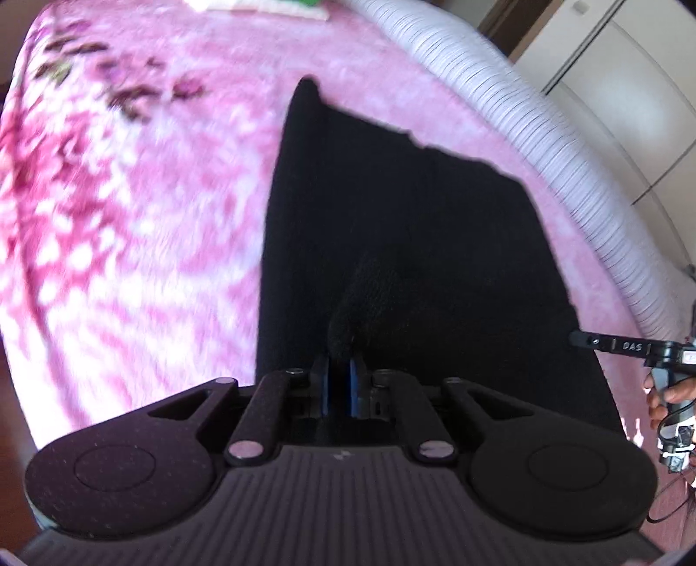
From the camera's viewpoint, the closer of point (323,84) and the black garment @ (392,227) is the black garment @ (392,227).
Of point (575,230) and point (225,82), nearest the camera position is point (225,82).
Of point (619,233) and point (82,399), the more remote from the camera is point (619,233).
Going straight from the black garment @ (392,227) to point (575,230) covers 516 millimetres.
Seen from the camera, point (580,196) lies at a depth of 522 millimetres.
